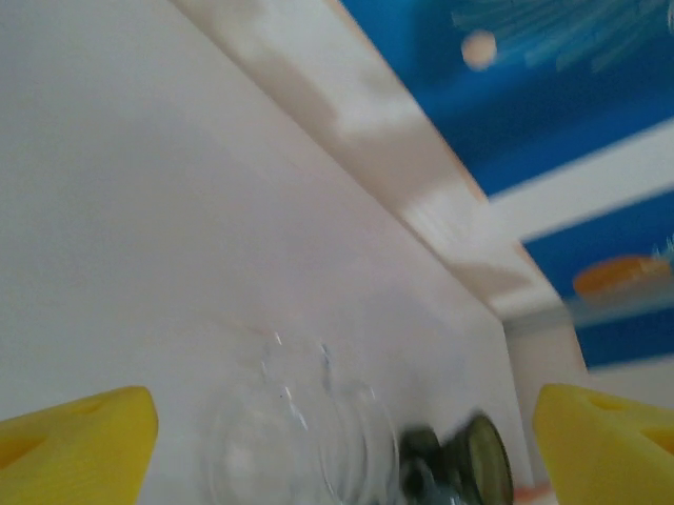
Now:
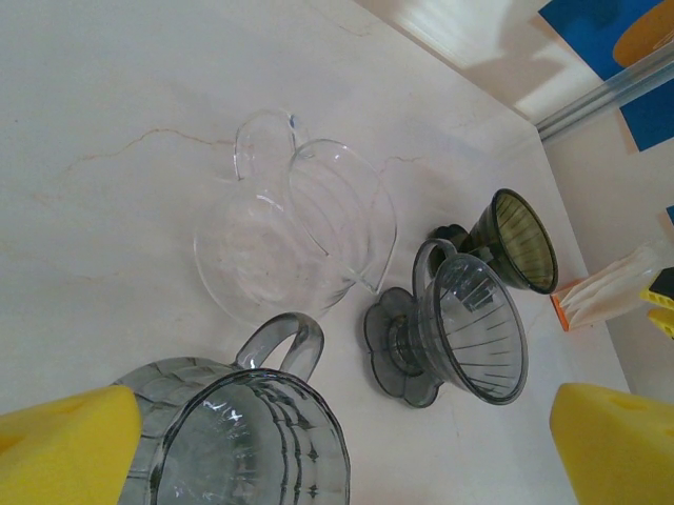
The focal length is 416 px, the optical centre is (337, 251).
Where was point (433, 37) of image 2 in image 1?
[430, 236]
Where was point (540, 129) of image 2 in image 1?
[506, 329]
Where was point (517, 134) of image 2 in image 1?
[486, 330]
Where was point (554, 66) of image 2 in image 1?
[524, 281]
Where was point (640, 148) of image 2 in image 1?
[589, 369]
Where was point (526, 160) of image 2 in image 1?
[490, 357]
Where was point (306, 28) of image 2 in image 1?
[333, 221]
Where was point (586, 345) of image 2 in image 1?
out of view
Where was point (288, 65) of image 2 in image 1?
[312, 254]
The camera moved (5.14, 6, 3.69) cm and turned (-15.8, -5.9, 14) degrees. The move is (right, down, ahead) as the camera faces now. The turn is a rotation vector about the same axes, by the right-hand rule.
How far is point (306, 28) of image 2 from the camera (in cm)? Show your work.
Match in image 1: (333, 221)
Lens distortion: small
Corrected for the turn = (333, 221) rotated by (15.8, 5.9, -14) degrees = (355, 98)
Parallax in y = 98 - 28 = 70 px
Pixels from centre = 98 - 251 = -153 px
Depth = (focal length * move down - pixels from centre * move ahead) / parallax = (416 * 6 - (-153) * 3.69) / 70 = (2496 - (-564.57)) / 70 = 3060.57 / 70 = 43.7 cm
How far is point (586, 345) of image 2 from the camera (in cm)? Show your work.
Match in image 1: out of view, so can't triangulate
Estimated depth ≈ 58.4 cm
